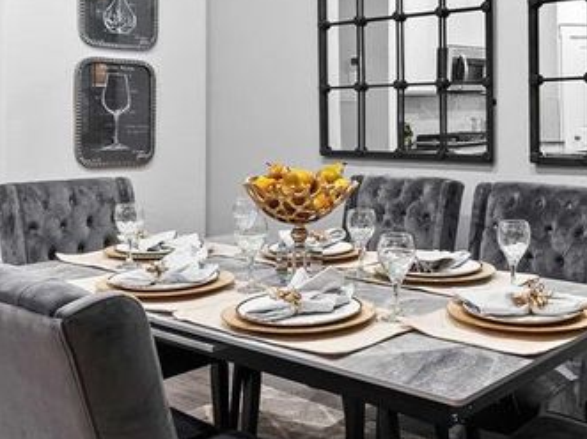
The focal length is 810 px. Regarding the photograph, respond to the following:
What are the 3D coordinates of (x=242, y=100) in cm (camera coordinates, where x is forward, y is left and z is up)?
(393, 24, 58)

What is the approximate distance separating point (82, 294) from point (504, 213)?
1702 mm

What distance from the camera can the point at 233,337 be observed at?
65.6 inches

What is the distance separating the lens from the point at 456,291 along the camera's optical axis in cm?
200

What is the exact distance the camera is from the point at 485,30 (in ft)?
9.31

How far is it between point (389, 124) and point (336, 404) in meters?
1.13

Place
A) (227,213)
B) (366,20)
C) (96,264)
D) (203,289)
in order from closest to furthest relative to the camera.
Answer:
(203,289) < (96,264) < (366,20) < (227,213)

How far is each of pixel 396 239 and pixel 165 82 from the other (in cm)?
247

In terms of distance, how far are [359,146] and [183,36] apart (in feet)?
3.91

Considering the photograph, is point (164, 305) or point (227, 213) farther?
point (227, 213)

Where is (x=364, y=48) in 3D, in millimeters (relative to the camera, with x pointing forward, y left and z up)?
(3320, -295, 711)

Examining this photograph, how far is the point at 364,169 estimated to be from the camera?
11.1ft

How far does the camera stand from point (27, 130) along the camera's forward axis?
3519 millimetres

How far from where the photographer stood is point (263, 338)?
165cm

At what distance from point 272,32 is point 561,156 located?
1602 mm

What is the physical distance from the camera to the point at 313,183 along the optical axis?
82.2 inches

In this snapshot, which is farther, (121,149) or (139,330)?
(121,149)

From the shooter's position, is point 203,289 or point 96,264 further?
point 96,264

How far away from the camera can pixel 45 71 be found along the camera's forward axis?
3558 millimetres

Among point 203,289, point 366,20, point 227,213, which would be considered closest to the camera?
point 203,289

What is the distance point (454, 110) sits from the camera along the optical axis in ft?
9.83

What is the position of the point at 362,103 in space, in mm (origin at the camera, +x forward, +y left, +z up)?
(3358, -291, 486)

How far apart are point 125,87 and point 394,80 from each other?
4.31ft
